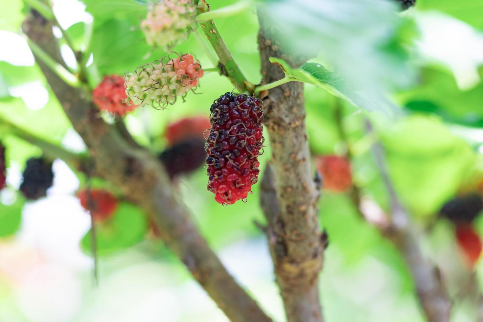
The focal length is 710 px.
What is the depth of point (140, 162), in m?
0.256
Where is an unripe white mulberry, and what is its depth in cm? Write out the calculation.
Pixel: (163, 80)
Endpoints: (126, 93), (200, 68)
Apparent size = sqrt((200 - 126)^2 + (93 - 68)^2) = 78 px
Physical size: about 2.0 cm
Depth = focal length * physical size / apparent size = 710 * 2.0 / 78 = 18.2 cm
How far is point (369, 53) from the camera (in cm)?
12.7
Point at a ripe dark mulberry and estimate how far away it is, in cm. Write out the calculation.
Pixel: (234, 147)
Endpoints: (228, 203), (239, 94)
Apparent size = sqrt((239 - 228)^2 + (203 - 94)^2) = 110 px
Physical size: about 2.8 cm
Depth = focal length * physical size / apparent size = 710 * 2.8 / 110 = 18.1 cm
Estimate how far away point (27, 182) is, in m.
0.264
